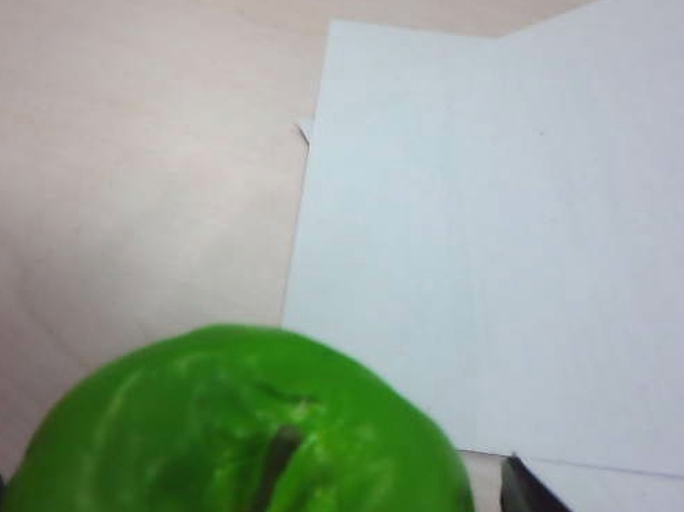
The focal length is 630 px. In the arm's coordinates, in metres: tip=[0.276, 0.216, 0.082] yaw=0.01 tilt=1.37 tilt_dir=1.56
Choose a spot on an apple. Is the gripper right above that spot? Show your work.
Apple: at (231, 445)
Going straight down, the gripper lands at: (249, 465)
Offset right in the picture ~ -0.002 m
Offset up in the picture ~ -0.001 m
Picture right, in the arm's axes = (cos(yaw), sin(yaw)) = (cos(0.01), sin(0.01)) = (1.000, 0.010)
Picture up, in the arm's axes = (-sin(yaw), cos(yaw)) = (-0.010, 1.000)
Move = offset right * picture right + offset up * picture up = -0.002 * (1.000, 0.010) + (-0.001) * (-0.010, 1.000) = (-0.002, -0.001) m
Target = tip + move = (0.276, 0.216) + (-0.002, -0.001) = (0.274, 0.215) m
Length of the move = sqrt((-0.002)**2 + (-0.001)**2) = 0.002 m
Lined up (within 0.02 m)? 0.002 < 0.02, so yes
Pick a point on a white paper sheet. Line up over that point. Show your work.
White paper sheet: at (535, 238)
Going straight down, the gripper lands at: (249, 465)
Offset right in the picture ~ 0.088 m
Offset up in the picture ~ 0.109 m
Picture right, in the arm's axes = (cos(yaw), sin(yaw)) = (cos(0.01), sin(0.01)) = (1.000, 0.010)
Picture up, in the arm's axes = (-sin(yaw), cos(yaw)) = (-0.010, 1.000)
Move = offset right * picture right + offset up * picture up = 0.088 * (1.000, 0.010) + 0.109 * (-0.010, 1.000) = (0.087, 0.110) m
Target = tip + move = (0.276, 0.216) + (0.087, 0.110) = (0.363, 0.326) m
Length of the move = sqrt(0.087**2 + 0.110**2) = 0.140 m
Lined up already (within 0.02 m)? 0.140 >= 0.02, so no
